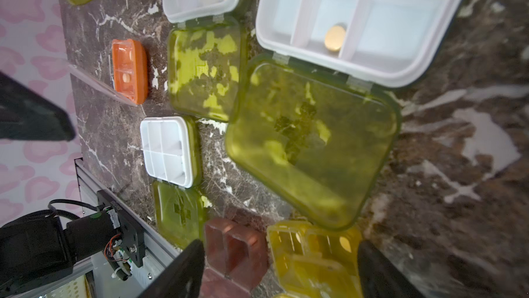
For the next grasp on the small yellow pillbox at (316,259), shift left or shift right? right
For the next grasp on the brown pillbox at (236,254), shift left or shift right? left
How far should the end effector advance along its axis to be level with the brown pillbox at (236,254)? 4.4 cm
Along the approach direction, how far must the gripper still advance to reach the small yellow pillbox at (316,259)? 0.8 cm
